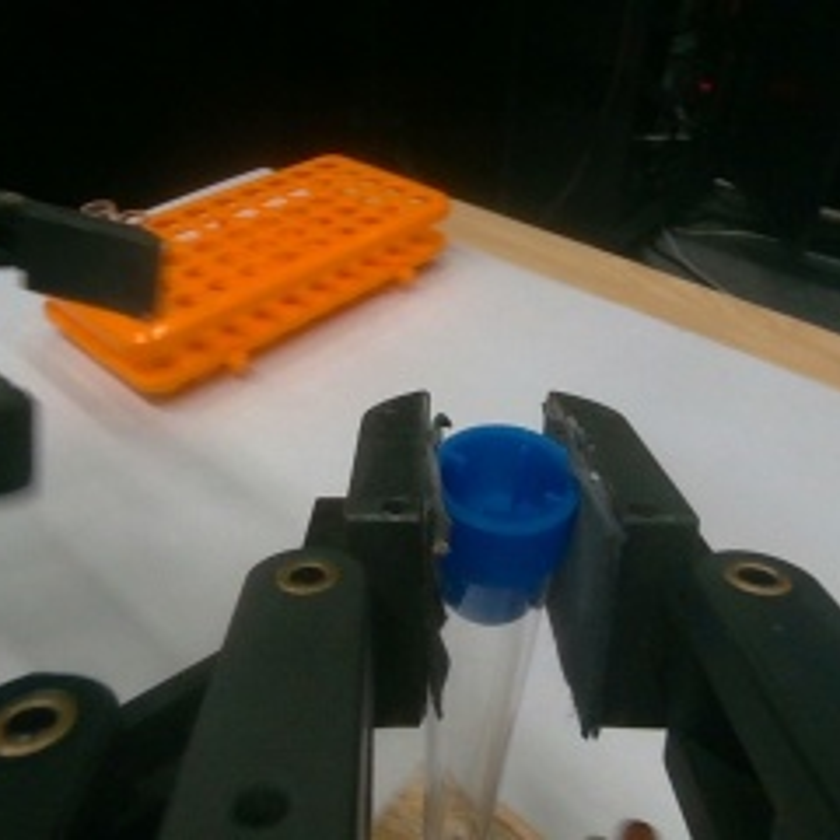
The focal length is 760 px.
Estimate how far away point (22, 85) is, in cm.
103.5
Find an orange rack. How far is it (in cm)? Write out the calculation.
Location: (292, 243)
Opposite edges: (69, 335), (447, 206)
Size in the image = sqrt((447 - 69)^2 + (335 - 206)^2) = 399 px
Actual size: about 24.3 cm
Depth = focal length * actual size / size in the image = 760 * 24.3 / 399 = 46.3 cm
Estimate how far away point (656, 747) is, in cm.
26.0
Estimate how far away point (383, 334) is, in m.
0.461
